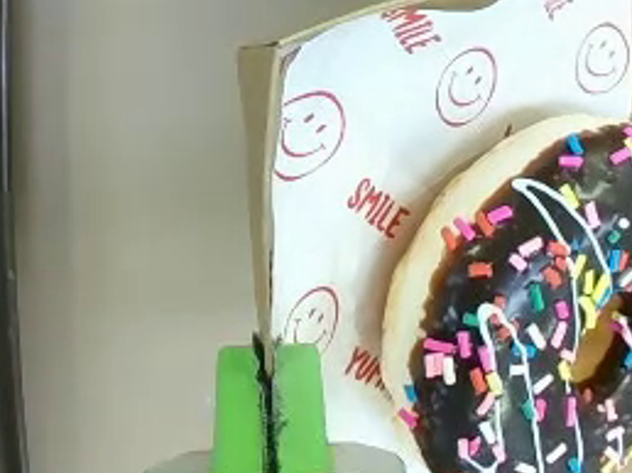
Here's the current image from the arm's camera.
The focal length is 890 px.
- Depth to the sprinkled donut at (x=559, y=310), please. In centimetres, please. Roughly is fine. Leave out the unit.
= 17
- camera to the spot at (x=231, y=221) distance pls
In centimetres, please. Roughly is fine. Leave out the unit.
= 37
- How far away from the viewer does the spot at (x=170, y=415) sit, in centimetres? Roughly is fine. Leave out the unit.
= 39
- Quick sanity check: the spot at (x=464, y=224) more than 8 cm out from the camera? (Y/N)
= Y
